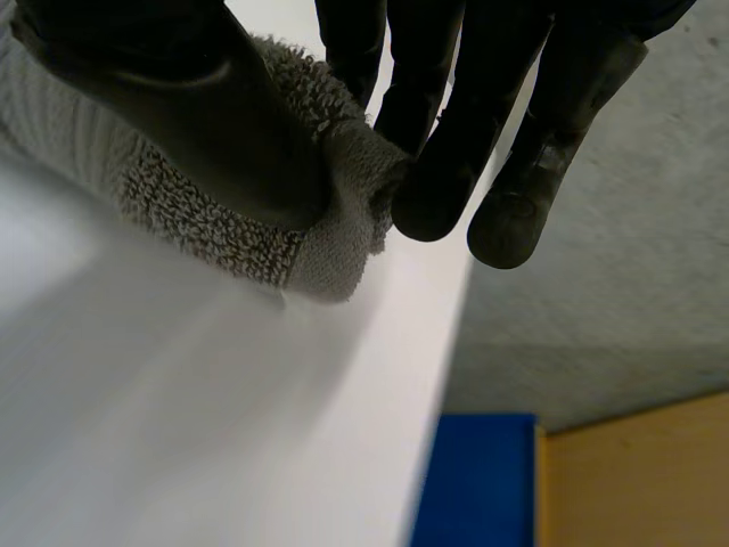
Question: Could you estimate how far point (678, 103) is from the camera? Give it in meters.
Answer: 0.526 meters

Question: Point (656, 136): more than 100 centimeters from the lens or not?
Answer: no

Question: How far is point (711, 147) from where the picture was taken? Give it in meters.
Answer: 0.541 meters

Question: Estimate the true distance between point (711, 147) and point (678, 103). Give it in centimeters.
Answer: 7.2 centimeters

